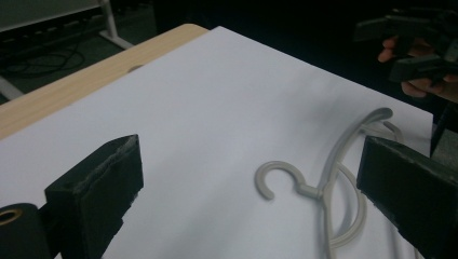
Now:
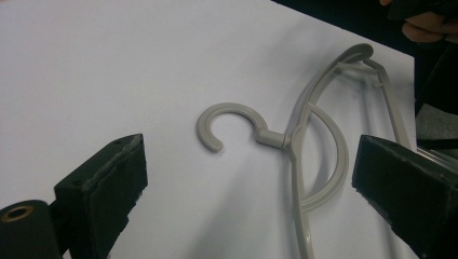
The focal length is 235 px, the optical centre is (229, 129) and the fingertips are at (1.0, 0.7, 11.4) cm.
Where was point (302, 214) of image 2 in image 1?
[331, 250]
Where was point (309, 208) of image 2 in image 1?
[336, 246]
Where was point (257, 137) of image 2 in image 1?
[298, 189]
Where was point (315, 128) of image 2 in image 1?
[342, 184]
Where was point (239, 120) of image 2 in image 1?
[285, 175]
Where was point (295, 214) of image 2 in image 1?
[325, 250]
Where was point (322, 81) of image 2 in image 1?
[348, 142]
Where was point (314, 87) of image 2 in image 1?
[342, 147]
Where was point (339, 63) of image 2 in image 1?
[363, 124]
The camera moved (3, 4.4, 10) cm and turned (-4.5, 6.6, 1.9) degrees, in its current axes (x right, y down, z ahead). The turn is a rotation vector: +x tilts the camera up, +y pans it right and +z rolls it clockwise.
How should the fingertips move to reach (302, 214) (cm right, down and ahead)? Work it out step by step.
Match in image 1: (331, 250)
Lens distortion: small
Corrected for the turn = (331, 250) rotated by (4.5, -6.6, -1.9) degrees = (301, 220)
Parallax in y = 220 − 214 = 6 px, too small to triangulate
Depth ≈ 17.4 cm
Right of the camera = (x − centre x) × depth / focal length = (302 − 229) × 17.4 / 235 = 5.4 cm
Down from the camera = (y − centre y) × depth / focal length = (214 − 129) × 17.4 / 235 = 6.3 cm
From the fingertips = (right, down, depth) − fingertips = (5.4, 6.3, 17.4) − (1.0, 0.7, 11.4) = (4.4, 5.6, 6.0) cm
Is that point where the fingertips would close? no
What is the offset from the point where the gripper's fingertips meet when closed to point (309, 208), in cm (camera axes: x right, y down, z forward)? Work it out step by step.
Match in image 1: (336, 246)
Lens distortion: small
Corrected for the turn = (336, 246) rotated by (4.5, -6.6, -1.9) degrees = (305, 216)
Parallax in y = 216 − 208 = 8 px, too small to triangulate
Depth ≈ 17.8 cm
Right of the camera = (x − centre x) × depth / focal length = (309 − 229) × 17.8 / 235 = 6.1 cm
Down from the camera = (y − centre y) × depth / focal length = (208 − 129) × 17.8 / 235 = 6.0 cm
From the fingertips = (right, down, depth) − fingertips = (6.1, 6.0, 17.8) − (1.0, 0.7, 11.4) = (5.1, 5.3, 6.4) cm
Is that point where the fingertips would close? no
